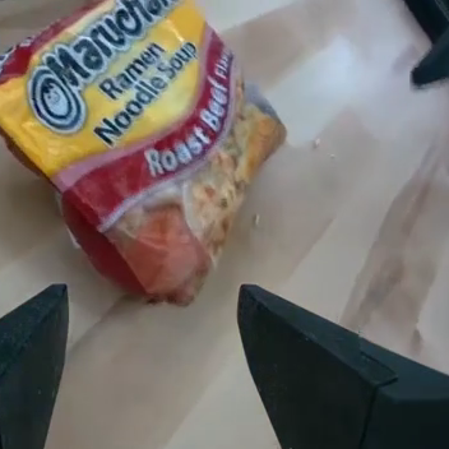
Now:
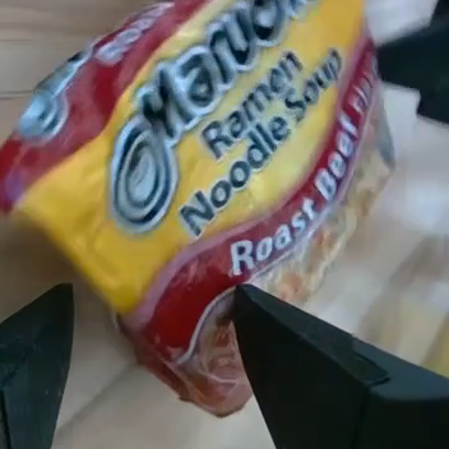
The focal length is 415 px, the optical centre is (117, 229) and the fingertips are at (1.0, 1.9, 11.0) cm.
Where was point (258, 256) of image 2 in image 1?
[165, 166]
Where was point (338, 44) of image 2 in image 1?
[190, 39]
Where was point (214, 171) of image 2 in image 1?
[114, 107]
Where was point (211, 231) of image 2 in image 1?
[122, 144]
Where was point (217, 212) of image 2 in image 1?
[123, 131]
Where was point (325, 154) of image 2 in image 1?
[203, 100]
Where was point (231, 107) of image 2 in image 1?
[118, 71]
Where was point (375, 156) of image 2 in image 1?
[250, 106]
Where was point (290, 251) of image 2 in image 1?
[197, 167]
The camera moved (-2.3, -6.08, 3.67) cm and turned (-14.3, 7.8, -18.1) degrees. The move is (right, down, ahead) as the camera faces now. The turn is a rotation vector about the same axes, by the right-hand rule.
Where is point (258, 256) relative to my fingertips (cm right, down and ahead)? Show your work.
Match in image 1: (165, 166)
Lens distortion: small
With the camera's turn undone = (165, 166) rotated by (14.3, -7.8, 18.1) degrees = (145, 67)
Shift in y = 67 - 256 = -189 px
Pixels from centre = 67 - 229 = -162 px
Depth = (focal length × move down - pixels from centre × move ahead) / shift = (415 × (-6.08) - (-162) × 3.67) / (-189) = (-2523.2 - (-594.54)) / (-189) = -1928.66 / (-189) = 10.2 cm
Right of the camera = (x - centre x) × depth / focal length = (258 - 117) × 10.2 / 415 = 3.5 cm
Down from the camera = (y - centre y) × depth / focal length = (256 - 229) × 10.2 / 415 = 0.7 cm
Offset = (right, down, depth) - fingertips = (3.5, 0.7, 10.2) - (1.0, 1.9, 11.0) = (2.5, -1.2, -0.8) cm
Between the fingers? maybe
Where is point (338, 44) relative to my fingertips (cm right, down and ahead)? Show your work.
Match in image 1: (190, 39)
Lens distortion: small
With the camera's turn undone = (190, 39) rotated by (14.3, -7.8, 18.1) degrees = (220, -67)
Shift in x = 220 - 338 = -118 px
Pixels from centre = 220 - 117 = 103 px
Depth = (focal length × move right - pixels from centre × move ahead) / shift = (415 × (-2.3) - 103 × 3.67) / (-118) = (-954.5 - 378.01) / (-118) = -1332.51 / (-118) = 11.3 cm
Right of the camera = (x - centre x) × depth / focal length = (338 - 117) × 11.3 / 415 = 6.0 cm
Down from the camera = (y - centre y) × depth / focal length = (44 - 229) × 11.3 / 415 = -5.0 cm
Offset = (right, down, depth) - fingertips = (6.0, -5.0, 11.3) - (1.0, 1.9, 11.0) = (5.0, -6.9, 0.3) cm
Between the fingers? no
